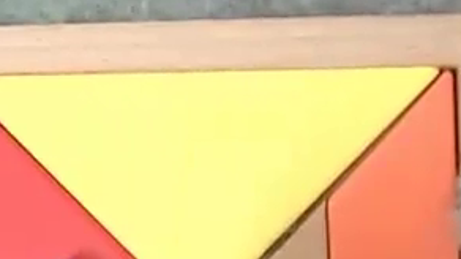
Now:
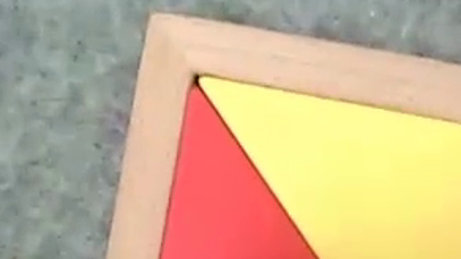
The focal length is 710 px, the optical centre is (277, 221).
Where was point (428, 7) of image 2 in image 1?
out of view
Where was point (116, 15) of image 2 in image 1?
out of view
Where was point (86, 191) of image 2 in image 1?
out of view
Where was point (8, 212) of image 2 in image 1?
out of view
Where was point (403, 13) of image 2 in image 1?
out of view
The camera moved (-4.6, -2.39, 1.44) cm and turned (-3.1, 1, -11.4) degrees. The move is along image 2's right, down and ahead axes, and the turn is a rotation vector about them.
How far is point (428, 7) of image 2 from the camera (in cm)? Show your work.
Same point in image 1: out of view, so can't triangulate
Depth by eye ≈ 14.1 cm
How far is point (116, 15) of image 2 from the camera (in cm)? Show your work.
Same point in image 1: out of view, so can't triangulate
Depth by eye ≈ 14.4 cm
